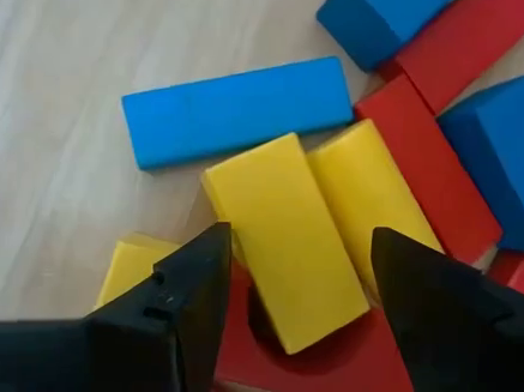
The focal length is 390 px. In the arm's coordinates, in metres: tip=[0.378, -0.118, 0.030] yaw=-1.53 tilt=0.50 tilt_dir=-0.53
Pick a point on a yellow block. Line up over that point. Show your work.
Yellow block: at (262, 188)
Going straight down, the gripper lands at: (299, 246)
Gap right in the picture ≈ -0.011 m
Gap up in the picture ≈ 0.016 m
Picture right, in the arm's axes = (cos(yaw), sin(yaw)) = (cos(-1.53), sin(-1.53)) = (0.041, -0.999)
Picture up, in the arm's axes = (-sin(yaw), cos(yaw)) = (0.999, 0.041)
Move = gap right · picture right + gap up · picture up = -0.011 · (0.041, -0.999) + 0.016 · (0.999, 0.041) = (0.016, 0.012) m
New position = tip + move = (0.378, -0.118) + (0.016, 0.012) = (0.394, -0.106) m
Distance to move = √(0.016² + 0.012²) = 0.02000 m
Lined up before the move (within 0.02 m)? 0.02000 ≥ 0.02, so no
